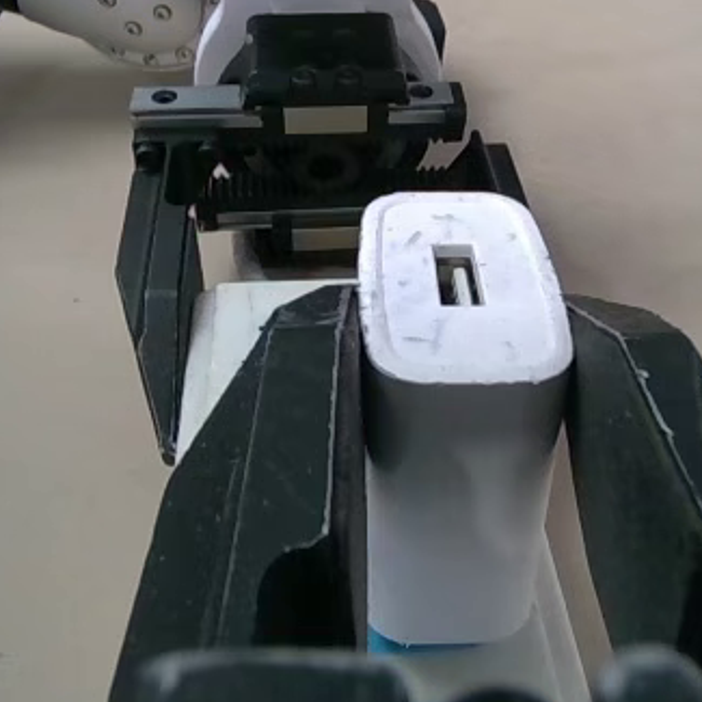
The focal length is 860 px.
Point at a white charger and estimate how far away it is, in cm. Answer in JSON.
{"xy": [461, 307], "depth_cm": 9.4}
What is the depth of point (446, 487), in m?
0.094
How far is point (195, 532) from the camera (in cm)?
6.1
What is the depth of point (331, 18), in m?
0.200
